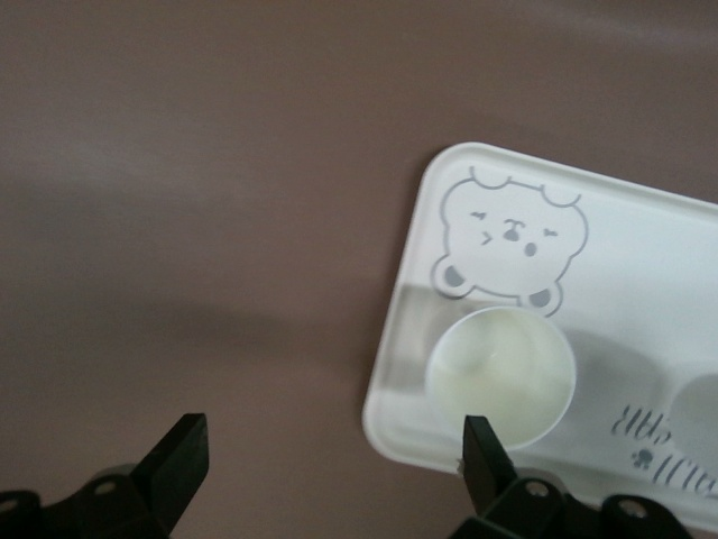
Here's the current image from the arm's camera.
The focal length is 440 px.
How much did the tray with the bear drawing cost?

The photo can't show what the tray cost.

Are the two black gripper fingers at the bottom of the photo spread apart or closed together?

Spread apart

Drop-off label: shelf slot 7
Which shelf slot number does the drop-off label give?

Slot 7

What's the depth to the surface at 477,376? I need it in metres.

0.304

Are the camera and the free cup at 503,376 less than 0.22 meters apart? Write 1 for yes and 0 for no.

0

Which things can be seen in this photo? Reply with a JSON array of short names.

["white tray with a bear drawing", "round white cup", "partly visible round white object", "black gripper fingers", "brown surface"]

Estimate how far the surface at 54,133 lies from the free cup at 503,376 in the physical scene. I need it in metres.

0.346

